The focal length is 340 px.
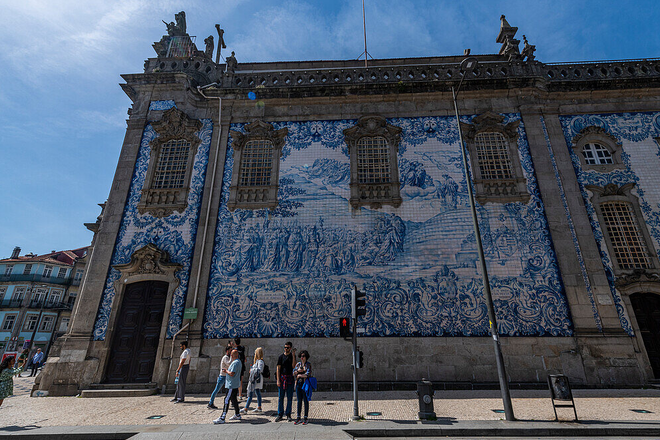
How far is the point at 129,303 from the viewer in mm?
12308

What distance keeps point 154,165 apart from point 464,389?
13.9 metres

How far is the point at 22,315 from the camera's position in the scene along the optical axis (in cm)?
3740

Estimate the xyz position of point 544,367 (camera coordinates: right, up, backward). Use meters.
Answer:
(6.64, -4.54, -10.43)

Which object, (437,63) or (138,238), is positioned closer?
(138,238)

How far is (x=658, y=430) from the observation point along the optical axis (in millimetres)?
5943

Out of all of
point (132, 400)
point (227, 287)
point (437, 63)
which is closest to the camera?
point (132, 400)

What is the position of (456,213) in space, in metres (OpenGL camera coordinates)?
(4.67, 0.25, -12.54)

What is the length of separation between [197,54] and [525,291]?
56.4 feet

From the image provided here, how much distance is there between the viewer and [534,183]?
41.9 feet

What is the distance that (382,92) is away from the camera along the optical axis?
47.8 ft

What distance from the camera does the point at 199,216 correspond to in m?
13.1

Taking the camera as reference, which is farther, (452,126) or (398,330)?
(452,126)

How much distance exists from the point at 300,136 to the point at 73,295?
41923mm

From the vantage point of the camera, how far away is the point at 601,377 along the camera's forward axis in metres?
10.2

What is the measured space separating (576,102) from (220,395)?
17.5 meters

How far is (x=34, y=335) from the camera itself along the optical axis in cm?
3767

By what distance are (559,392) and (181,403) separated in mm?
9135

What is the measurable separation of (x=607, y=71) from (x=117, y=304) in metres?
21.4

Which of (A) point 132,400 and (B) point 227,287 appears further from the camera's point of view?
(B) point 227,287

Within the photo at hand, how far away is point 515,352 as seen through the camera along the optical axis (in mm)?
10683

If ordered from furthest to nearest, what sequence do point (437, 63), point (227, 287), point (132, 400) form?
point (437, 63), point (227, 287), point (132, 400)

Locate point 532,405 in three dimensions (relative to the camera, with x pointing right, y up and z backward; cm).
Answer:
(493, -449, -822)
